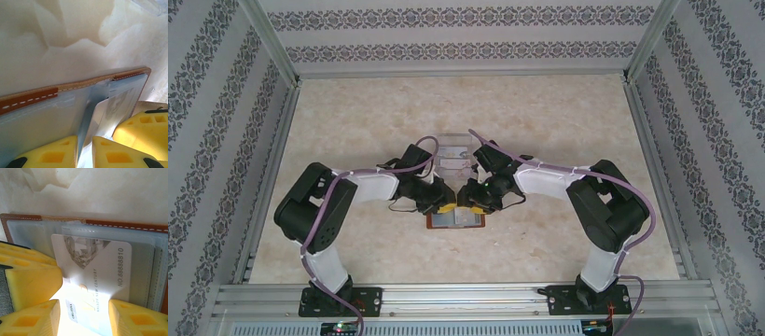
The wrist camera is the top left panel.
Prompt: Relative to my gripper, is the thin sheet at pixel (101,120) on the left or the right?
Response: right

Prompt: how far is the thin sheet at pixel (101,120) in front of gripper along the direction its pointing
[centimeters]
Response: 0.7

